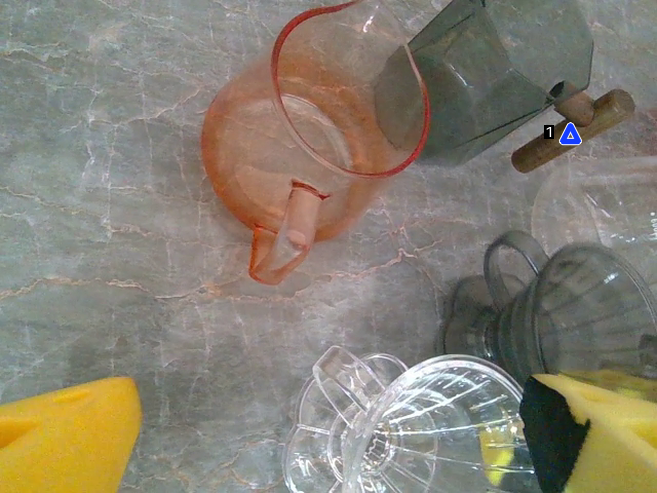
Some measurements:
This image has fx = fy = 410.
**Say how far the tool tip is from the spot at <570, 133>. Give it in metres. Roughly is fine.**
0.25 m

